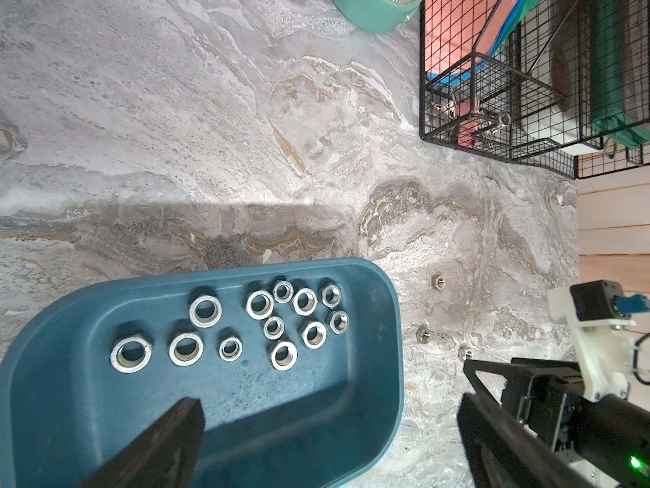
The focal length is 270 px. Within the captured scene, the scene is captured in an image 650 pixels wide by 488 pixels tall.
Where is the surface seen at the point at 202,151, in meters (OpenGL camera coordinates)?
(-0.099, 0.070, -0.226)

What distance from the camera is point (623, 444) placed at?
0.621 ft

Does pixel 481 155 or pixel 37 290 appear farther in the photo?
pixel 481 155

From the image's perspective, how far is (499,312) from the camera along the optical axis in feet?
1.33

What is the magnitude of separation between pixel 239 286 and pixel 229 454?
0.429ft

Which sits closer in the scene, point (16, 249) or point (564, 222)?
point (16, 249)

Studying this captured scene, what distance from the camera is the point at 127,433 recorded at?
199mm

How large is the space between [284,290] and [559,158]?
21.51 inches

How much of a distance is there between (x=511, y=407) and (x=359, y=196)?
8.96 inches

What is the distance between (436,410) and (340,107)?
359 millimetres

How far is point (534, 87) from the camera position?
1.287 feet

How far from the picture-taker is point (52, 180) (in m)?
0.19

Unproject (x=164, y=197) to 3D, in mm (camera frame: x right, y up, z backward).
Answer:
(-123, 33, -214)

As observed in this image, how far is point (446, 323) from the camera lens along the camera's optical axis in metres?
0.35

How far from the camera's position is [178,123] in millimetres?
219

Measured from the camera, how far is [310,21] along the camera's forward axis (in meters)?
0.27

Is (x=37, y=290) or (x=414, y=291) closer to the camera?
(x=37, y=290)

